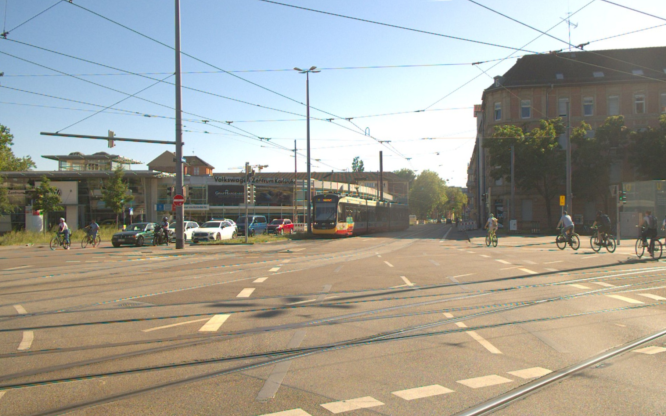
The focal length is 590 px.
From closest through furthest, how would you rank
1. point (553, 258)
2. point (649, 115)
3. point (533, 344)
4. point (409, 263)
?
point (533, 344), point (409, 263), point (553, 258), point (649, 115)

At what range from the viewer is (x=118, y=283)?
14320 millimetres

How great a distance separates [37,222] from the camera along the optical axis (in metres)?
52.2

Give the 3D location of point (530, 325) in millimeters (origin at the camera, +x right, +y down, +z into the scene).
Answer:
(2713, 1540, 8161)

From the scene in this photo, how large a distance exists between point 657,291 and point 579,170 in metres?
51.0

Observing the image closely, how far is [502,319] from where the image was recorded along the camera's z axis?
8.70 meters

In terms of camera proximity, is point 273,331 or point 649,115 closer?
point 273,331

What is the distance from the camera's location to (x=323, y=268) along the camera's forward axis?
17.3m

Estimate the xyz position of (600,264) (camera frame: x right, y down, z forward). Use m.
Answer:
(8.37, 1.68, 18.50)

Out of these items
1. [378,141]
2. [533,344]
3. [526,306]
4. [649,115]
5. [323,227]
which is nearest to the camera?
[533,344]

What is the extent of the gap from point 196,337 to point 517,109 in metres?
64.0

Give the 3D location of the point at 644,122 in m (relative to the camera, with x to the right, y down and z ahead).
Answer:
(33.58, -8.84, 63.71)

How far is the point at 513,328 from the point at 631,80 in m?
64.9

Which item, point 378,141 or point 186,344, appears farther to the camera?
point 378,141

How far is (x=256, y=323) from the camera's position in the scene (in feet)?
27.9

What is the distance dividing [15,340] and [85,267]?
12630mm

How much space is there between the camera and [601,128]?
57.5m

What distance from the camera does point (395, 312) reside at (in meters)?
9.32

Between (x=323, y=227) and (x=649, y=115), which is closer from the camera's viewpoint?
(x=323, y=227)

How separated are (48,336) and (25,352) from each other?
868mm

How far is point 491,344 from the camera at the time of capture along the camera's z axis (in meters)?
6.89

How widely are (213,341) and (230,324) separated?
3.91 ft

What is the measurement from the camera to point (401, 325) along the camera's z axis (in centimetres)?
816
